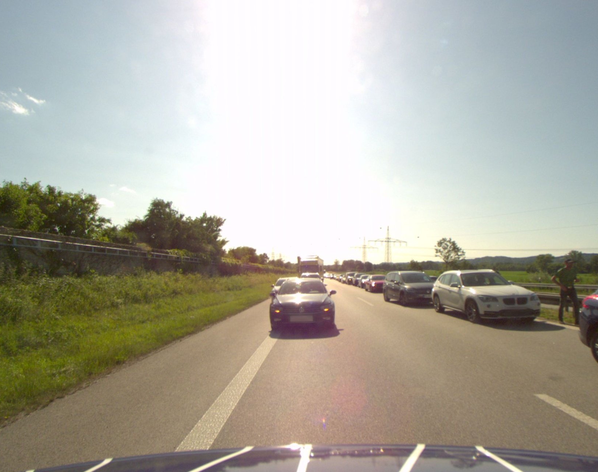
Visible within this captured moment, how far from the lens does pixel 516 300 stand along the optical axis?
8571 millimetres

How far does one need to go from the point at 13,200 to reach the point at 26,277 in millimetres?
2764

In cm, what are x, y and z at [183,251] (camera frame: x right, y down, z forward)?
(-774, 116, 2285)

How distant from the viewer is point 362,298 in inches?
832

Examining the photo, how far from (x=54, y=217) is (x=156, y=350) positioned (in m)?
9.77

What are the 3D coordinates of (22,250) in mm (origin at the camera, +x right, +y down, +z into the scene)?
(-8115, 478, 10117)

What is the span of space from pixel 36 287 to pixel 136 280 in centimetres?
512

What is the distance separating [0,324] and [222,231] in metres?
24.8

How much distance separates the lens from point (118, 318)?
11.1 meters

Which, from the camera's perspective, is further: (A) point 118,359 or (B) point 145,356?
(B) point 145,356

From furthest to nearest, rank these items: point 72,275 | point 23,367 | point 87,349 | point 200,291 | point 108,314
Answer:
point 200,291 > point 72,275 > point 108,314 > point 87,349 > point 23,367

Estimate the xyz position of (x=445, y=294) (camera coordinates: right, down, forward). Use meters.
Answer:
(5.10, 2.03, 11.20)

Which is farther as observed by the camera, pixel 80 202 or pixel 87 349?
pixel 80 202

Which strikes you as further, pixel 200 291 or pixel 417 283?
pixel 200 291

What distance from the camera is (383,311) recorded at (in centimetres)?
1389

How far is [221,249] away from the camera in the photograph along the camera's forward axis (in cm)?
2978

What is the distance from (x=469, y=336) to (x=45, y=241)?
43.0ft

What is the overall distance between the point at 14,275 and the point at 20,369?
15.0 ft

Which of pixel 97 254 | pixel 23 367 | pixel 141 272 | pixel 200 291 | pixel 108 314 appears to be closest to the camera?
pixel 23 367

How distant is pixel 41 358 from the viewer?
6869 millimetres

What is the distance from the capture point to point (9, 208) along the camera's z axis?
35.8 feet

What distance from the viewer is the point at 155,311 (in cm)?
1345

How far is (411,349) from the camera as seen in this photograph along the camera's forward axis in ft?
22.5
